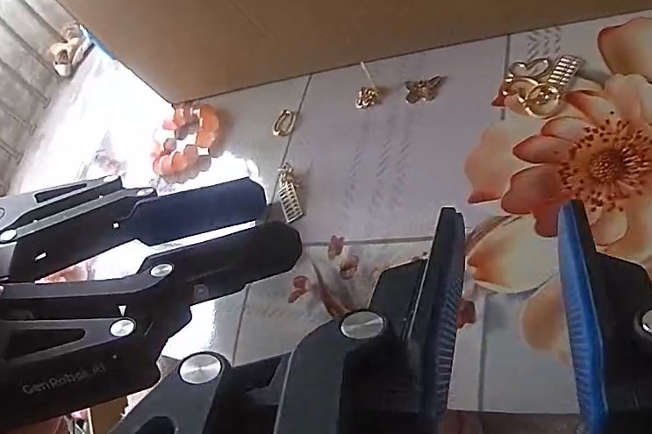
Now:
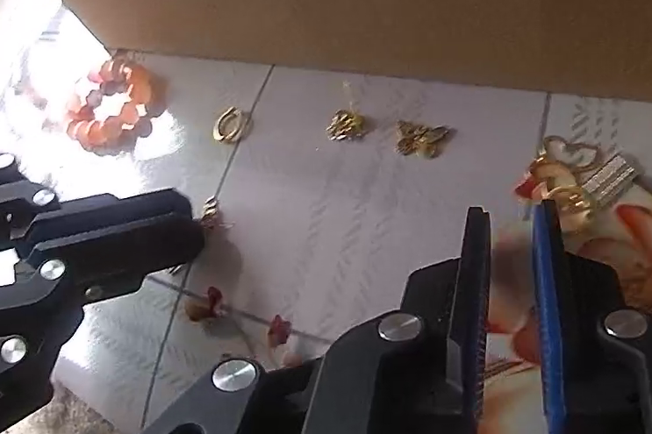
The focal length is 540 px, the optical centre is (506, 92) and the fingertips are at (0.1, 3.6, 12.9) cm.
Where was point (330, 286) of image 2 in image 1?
[370, 204]
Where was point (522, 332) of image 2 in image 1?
[508, 194]
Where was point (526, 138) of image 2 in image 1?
[497, 68]
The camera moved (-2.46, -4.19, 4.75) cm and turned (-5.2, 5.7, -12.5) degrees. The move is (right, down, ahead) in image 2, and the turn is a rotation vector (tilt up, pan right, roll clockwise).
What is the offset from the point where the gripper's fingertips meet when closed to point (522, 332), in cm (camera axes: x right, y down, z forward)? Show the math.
In image 1: (508, 194)
Lens distortion: too large to triangulate
Depth by eye ≈ 11.8 cm
Right of the camera ≈ 0.4 cm
Down from the camera ≈ 5.6 cm
From the fingertips = (right, down, depth) - fingertips = (0.4, 5.6, 11.8) - (0.1, 3.6, 12.9) = (0.3, 2.0, -1.1) cm
If I closed now, would that point be between the fingertips? maybe
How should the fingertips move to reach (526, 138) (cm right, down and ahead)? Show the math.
In image 1: (497, 68)
Lens distortion: small
With the camera's turn undone = (497, 68) rotated by (5.2, -5.7, 12.5) degrees = (454, 11)
Disparity in y = 11 - 138 = -127 px
Pixels from centre = 11 - 92 = -81 px
Depth = (focal length * move down - pixels from centre * move ahead) / disparity = (540 * (-4.19) - (-81) * 4.75) / (-127) = (-2262.6 - (-384.75)) / (-127) = -1877.85 / (-127) = 14.8 cm
Right of the camera = (x - centre x) * depth / focal length = (526 - 506) * 14.8 / 540 = 0.5 cm
Down from the camera = (y - centre y) * depth / focal length = (138 - 92) * 14.8 / 540 = 1.3 cm
From the fingertips = (right, down, depth) - fingertips = (0.5, 1.3, 14.8) - (0.1, 3.6, 12.9) = (0.4, -2.3, 1.9) cm
If I closed now, would that point be between the fingertips? no
